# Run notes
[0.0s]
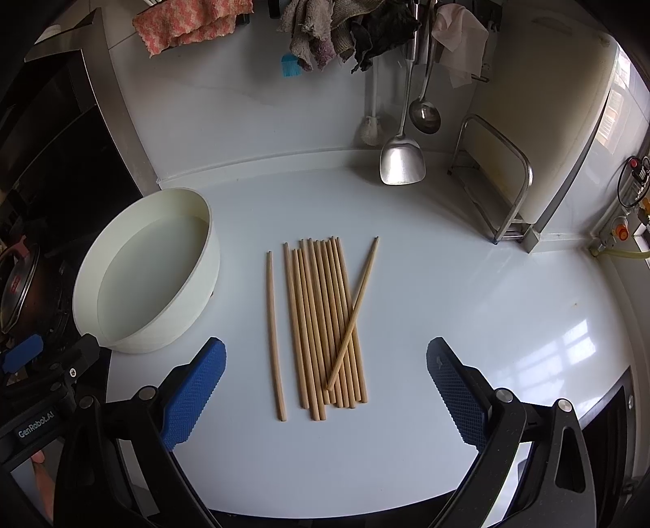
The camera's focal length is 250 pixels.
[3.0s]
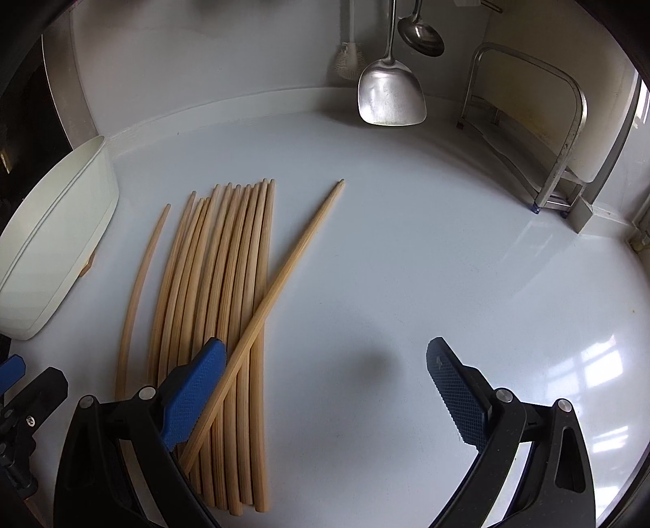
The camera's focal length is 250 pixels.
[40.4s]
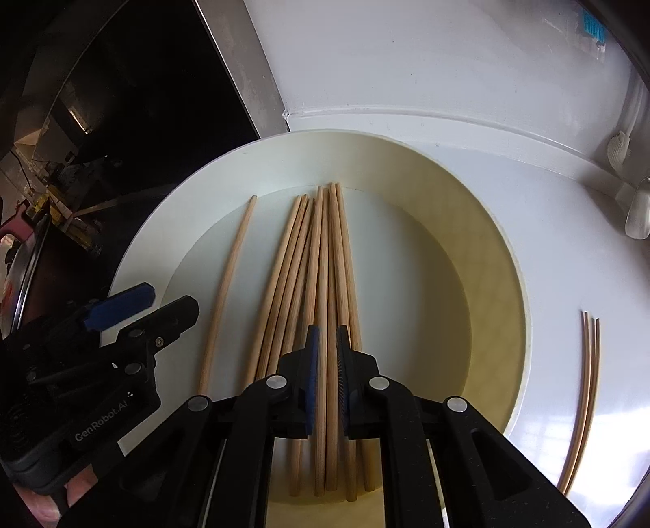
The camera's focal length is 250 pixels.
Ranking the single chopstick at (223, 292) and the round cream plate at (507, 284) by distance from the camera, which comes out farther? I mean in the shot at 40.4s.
The single chopstick, it's more distant.
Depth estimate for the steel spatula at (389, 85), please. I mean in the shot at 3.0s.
23.3 centimeters from the camera.
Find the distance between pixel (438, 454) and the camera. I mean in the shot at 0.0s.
The camera is 20.9 centimeters from pixel (438, 454).
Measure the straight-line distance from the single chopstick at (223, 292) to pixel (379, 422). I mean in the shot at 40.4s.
Looks like 16.0 centimeters.
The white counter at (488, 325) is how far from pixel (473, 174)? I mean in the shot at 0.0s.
About 34.8 centimeters, straight-line.
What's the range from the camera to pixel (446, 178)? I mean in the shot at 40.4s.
13.3 centimeters or so.
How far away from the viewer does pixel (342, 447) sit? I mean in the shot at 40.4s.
Depth: 12.4 centimeters.
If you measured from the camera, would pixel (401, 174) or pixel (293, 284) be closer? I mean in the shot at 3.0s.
pixel (293, 284)
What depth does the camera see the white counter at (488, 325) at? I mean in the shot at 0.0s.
Estimated at 29.2 centimeters.
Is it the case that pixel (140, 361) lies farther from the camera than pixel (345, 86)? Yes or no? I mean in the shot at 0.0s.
No
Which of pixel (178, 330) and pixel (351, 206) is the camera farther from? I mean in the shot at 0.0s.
It's pixel (351, 206).
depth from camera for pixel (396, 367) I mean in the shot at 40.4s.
It's 14.2 centimeters away.
